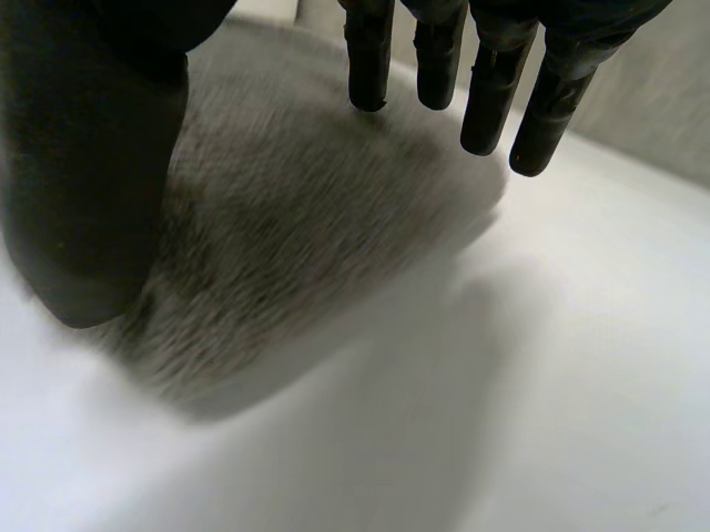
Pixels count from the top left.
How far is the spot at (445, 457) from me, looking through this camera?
The camera is separated from the spot at (445, 457) by 23.5 cm.

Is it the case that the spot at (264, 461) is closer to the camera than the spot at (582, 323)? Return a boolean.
True

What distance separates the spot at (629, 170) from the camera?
The distance from the camera to the spot at (629, 170) comes out to 51.2 cm.

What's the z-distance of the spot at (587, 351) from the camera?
The spot at (587, 351) is at a depth of 29.1 cm.

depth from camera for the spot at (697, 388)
The distance from the camera to the spot at (697, 388) comes out to 28.1 cm.

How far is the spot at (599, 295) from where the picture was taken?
The photo places the spot at (599, 295) at a depth of 32.5 cm.

